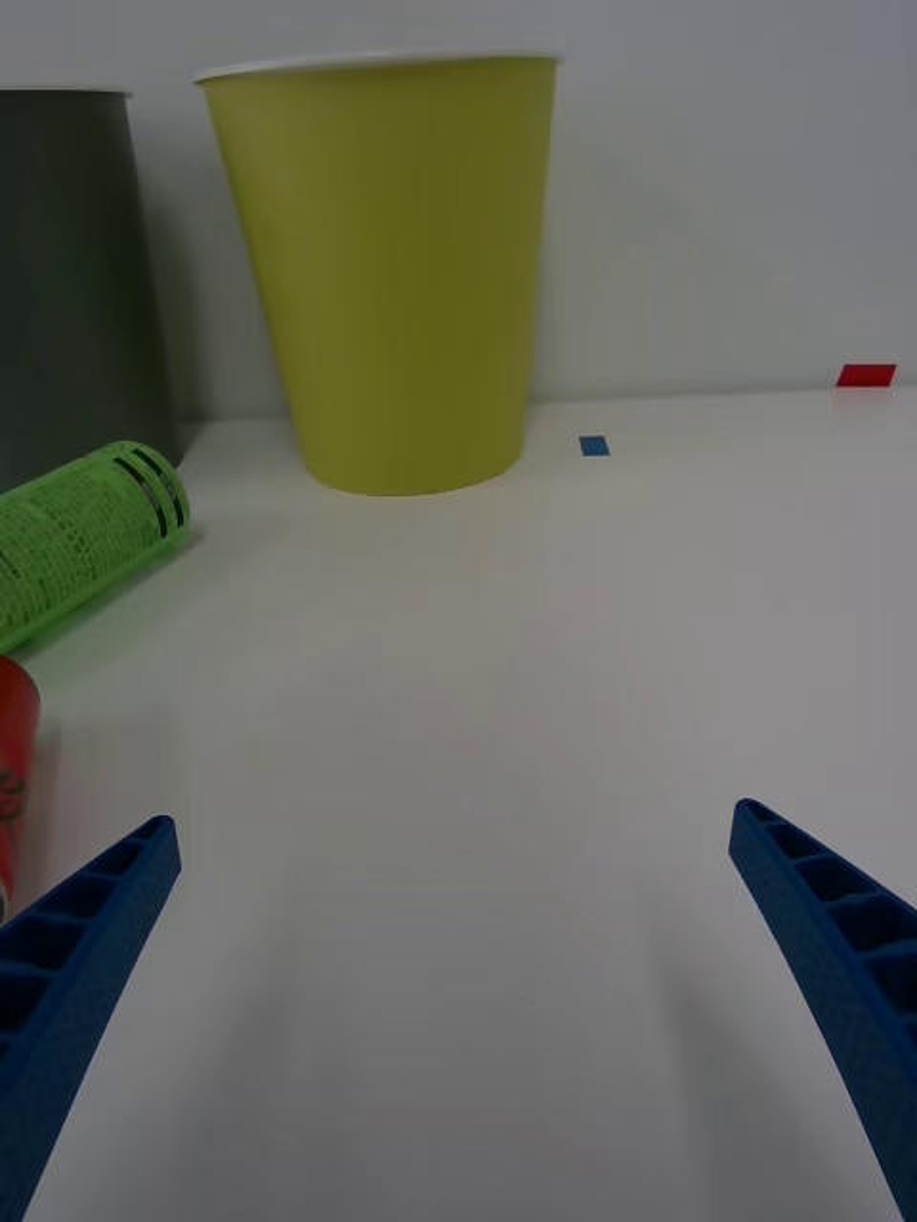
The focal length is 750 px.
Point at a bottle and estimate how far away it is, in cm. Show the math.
Location: (62, 541)
Edge pixels: (35, 479), (105, 588)
Size in pixels = √((105 - 35)² + (588 - 479)²) = 130 px
True size ≈ 6.2 cm
Depth = focal length × true size / size in pixels = 750 × 6.2 / 130 = 35.8 cm
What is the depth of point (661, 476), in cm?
48.9
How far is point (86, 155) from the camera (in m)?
0.411
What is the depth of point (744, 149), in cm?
52.7
